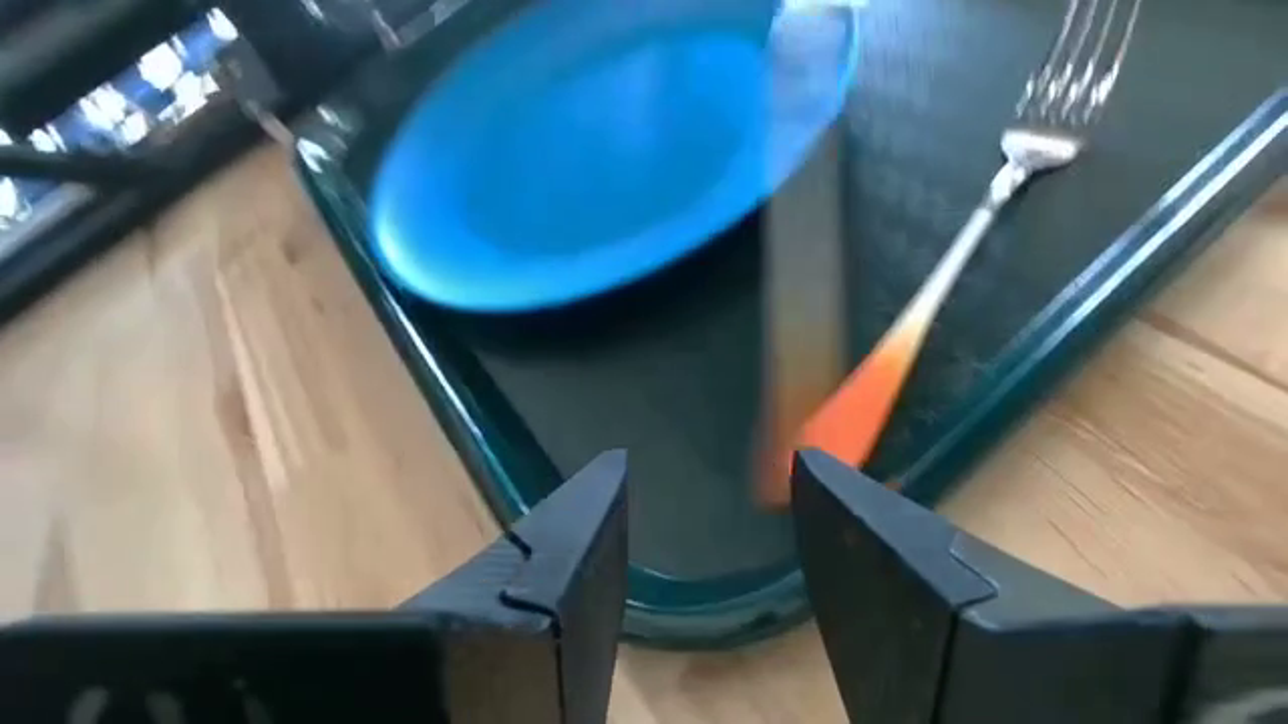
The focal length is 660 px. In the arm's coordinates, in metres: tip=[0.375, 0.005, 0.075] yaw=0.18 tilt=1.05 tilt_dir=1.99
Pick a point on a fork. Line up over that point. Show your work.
Fork: pixel (1075, 77)
Spot straight below the gripper: (818, 616)
Offset right in the image ≈ 0.125 m
Offset up in the image ≈ 0.183 m
Image right, in the arm's axes = (cos(yaw), sin(yaw)) = (cos(0.18), sin(0.18)) = (0.984, 0.179)
Image up, in the arm's axes = (-sin(yaw), cos(yaw)) = (-0.179, 0.984)
Move = offset right × image right + offset up × image up = 0.125 × (0.984, 0.179) + 0.183 × (-0.179, 0.984) = (0.090, 0.202) m
New position = tip + move = (0.375, 0.005) + (0.090, 0.202) = (0.465, 0.207) m
Distance to move = √(0.090² + 0.202²) = 0.221 m
Lined up to begin with (within 0.02 m)? 0.221 ≥ 0.02, so no
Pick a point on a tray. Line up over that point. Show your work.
Tray: pixel (624, 371)
Spot straight below the gripper: (818, 616)
Offset right in the image ≈ -0.056 m
Offset up in the image ≈ 0.093 m
Image right, in the arm's axes = (cos(yaw), sin(yaw)) = (cos(0.18), sin(0.18)) = (0.984, 0.179)
Image up, in the arm's axes = (-sin(yaw), cos(yaw)) = (-0.179, 0.984)
Move = offset right × image right + offset up × image up = -0.056 × (0.984, 0.179) + 0.093 × (-0.179, 0.984) = (-0.072, 0.081) m
New position = tip + move = (0.375, 0.005) + (-0.072, 0.081) = (0.303, 0.086) m
Distance to move = √((-0.072)² + 0.081²) = 0.108 m
Lined up to begin with (within 0.02 m)? 0.108 ≥ 0.02, so no
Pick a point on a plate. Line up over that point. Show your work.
Plate: pixel (624, 119)
Spot straight below the gripper: (818, 616)
Offset right in the image ≈ -0.057 m
Offset up in the image ≈ 0.243 m
Image right, in the arm's axes = (cos(yaw), sin(yaw)) = (cos(0.18), sin(0.18)) = (0.984, 0.179)
Image up, in the arm's axes = (-sin(yaw), cos(yaw)) = (-0.179, 0.984)
Move = offset right × image right + offset up × image up = -0.057 × (0.984, 0.179) + 0.243 × (-0.179, 0.984) = (-0.100, 0.229) m
New position = tip + move = (0.375, 0.005) + (-0.100, 0.229) = (0.275, 0.234) m
Distance to move = √((-0.100)² + 0.229²) = 0.250 m
Lined up to begin with (within 0.02 m)? 0.250 ≥ 0.02, so no
